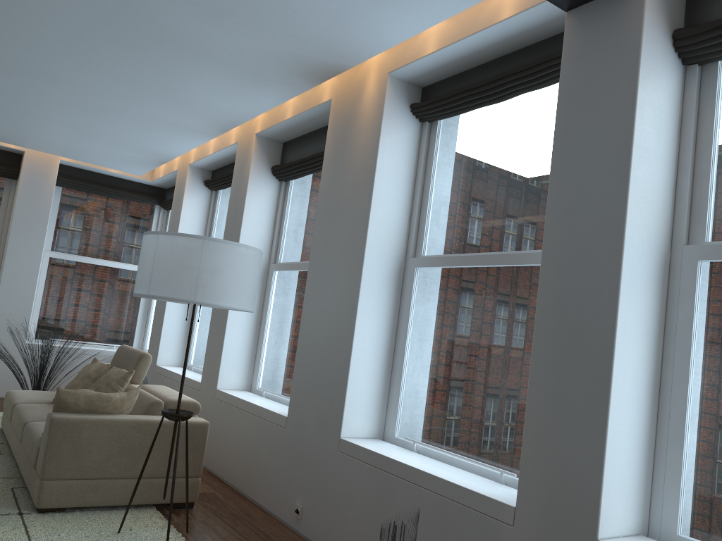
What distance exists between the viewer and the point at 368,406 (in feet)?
12.8

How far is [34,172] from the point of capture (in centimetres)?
773

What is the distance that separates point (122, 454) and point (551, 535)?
2.71m

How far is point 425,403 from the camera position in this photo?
371cm

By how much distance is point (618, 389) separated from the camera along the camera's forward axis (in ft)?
7.86

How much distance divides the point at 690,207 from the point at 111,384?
4056 mm

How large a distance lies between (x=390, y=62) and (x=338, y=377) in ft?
6.71

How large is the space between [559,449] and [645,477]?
0.35 meters

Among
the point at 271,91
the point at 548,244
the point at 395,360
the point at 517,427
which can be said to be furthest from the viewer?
the point at 271,91

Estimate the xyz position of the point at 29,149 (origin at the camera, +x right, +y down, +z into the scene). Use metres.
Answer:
(-4.08, -1.49, 7.70)

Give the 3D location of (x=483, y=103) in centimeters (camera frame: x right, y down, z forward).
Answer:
(72, -98, 367)

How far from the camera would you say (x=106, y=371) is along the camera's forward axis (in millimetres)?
5262

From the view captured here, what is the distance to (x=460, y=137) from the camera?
12.8 feet

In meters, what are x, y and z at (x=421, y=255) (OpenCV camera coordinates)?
(0.39, -0.10, 4.02)

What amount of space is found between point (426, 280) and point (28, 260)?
5.88 metres

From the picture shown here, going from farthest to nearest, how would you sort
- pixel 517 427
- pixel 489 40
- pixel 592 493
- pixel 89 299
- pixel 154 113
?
pixel 89 299 → pixel 154 113 → pixel 489 40 → pixel 517 427 → pixel 592 493

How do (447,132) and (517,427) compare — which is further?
(447,132)

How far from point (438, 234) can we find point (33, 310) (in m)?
6.24

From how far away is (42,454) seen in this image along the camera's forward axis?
12.3ft

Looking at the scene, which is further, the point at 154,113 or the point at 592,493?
the point at 154,113

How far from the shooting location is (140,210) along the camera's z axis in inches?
346

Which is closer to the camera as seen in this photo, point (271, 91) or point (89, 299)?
point (271, 91)

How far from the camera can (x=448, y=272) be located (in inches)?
147
